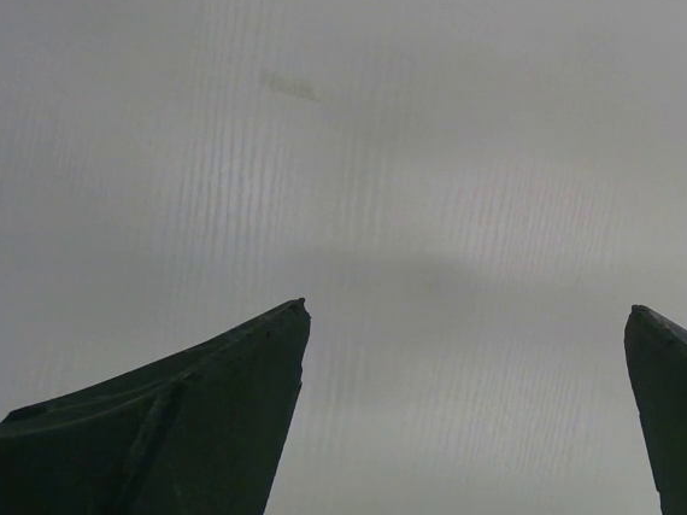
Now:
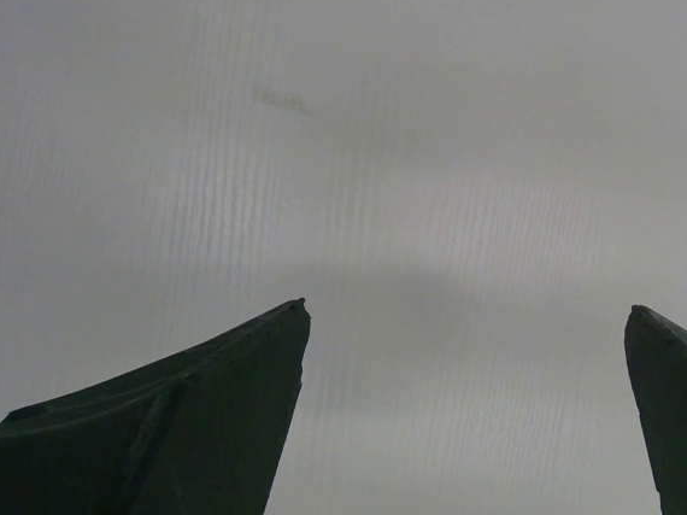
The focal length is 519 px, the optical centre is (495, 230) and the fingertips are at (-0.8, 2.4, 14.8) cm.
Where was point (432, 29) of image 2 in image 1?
[444, 12]
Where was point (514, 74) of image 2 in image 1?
[529, 59]
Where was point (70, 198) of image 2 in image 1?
[72, 187]
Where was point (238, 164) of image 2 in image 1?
[244, 153]
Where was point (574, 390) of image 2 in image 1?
[589, 388]
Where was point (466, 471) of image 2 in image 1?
[477, 471]
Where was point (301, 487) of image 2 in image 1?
[308, 483]
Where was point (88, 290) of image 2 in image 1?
[91, 281]
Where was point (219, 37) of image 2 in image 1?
[225, 21]
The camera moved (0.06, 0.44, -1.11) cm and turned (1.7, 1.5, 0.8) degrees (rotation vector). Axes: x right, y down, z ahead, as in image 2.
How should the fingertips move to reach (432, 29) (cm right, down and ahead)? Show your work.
Match in image 1: (444, 12)
Lens distortion: small
With the camera's turn undone = (444, 12) rotated by (-1.7, -1.5, -0.8) degrees = (428, 30)
Disparity in x = 428 − 432 = -4 px, too small to triangulate
Estimated depth ≈ 27.7 cm
Right of the camera = (x − centre x) × depth / focal length = (432 − 495) × 27.7 / 519 = -3.4 cm
Down from the camera = (y − centre y) × depth / focal length = (29 − 230) × 27.7 / 519 = -10.7 cm
From the fingertips = (right, down, depth) − fingertips = (-3.4, -10.7, 27.7) − (-0.8, 2.4, 14.8) = (-2.6, -13.1, 12.9) cm
Between the fingers? no
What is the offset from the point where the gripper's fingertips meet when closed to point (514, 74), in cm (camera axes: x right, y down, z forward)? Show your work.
Match in image 1: (529, 59)
Lens distortion: small
With the camera's turn undone = (529, 59) rotated by (-1.7, -1.5, -0.8) degrees = (513, 76)
Disparity in y = 76 − 74 = 2 px, too small to triangulate
Estimated depth ≈ 29.0 cm
Right of the camera = (x − centre x) × depth / focal length = (514 − 495) × 29.0 / 519 = 1.1 cm
Down from the camera = (y − centre y) × depth / focal length = (74 − 230) × 29.0 / 519 = -8.7 cm
From the fingertips = (right, down, depth) − fingertips = (1.1, -8.7, 29.0) − (-0.8, 2.4, 14.8) = (1.9, -11.1, 14.2) cm
Between the fingers? no
